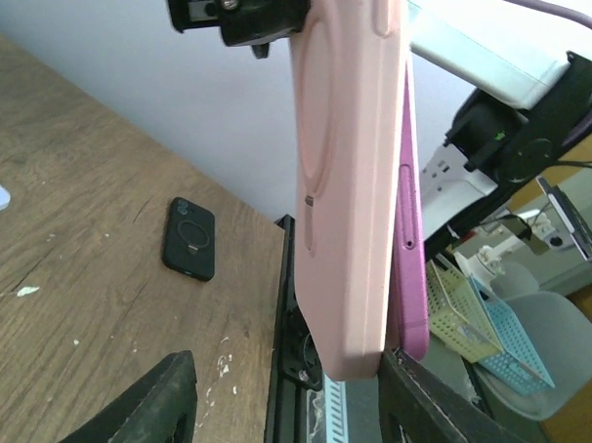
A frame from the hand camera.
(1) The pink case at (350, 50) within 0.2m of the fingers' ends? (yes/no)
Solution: Yes
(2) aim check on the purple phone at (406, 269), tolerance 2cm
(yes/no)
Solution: No
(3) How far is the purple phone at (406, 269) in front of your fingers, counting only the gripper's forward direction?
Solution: ~17mm
